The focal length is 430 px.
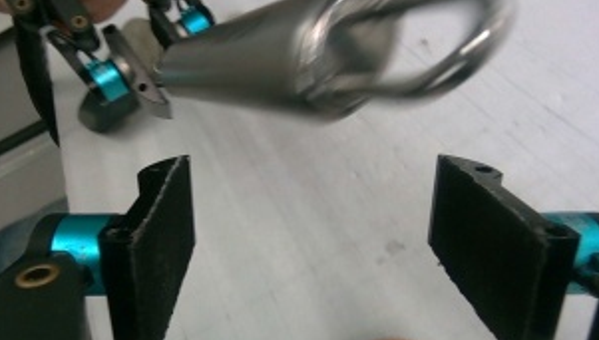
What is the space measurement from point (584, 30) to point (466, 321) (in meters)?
0.19

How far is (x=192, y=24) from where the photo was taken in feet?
0.59

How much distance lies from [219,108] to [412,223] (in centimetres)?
15.5

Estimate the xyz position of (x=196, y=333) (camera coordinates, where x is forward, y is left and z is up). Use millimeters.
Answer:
(211, 52, -81)

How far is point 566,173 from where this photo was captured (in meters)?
0.21

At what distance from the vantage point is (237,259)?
0.23m

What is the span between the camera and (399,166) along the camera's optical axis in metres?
0.24

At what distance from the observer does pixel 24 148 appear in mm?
1376

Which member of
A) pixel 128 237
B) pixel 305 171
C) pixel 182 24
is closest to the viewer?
pixel 128 237

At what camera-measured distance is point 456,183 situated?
9.8cm

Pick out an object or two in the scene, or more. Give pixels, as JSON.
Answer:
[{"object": "hanging ring", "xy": [432, 30]}]

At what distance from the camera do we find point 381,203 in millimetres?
228

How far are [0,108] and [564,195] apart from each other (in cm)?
186.2

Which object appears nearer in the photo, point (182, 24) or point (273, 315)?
point (182, 24)

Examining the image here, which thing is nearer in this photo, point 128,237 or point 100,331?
point 128,237

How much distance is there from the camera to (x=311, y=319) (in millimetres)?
203

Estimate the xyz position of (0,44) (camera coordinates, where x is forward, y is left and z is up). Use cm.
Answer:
(185.9, 135.5, 57.0)

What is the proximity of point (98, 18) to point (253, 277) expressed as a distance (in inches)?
6.61
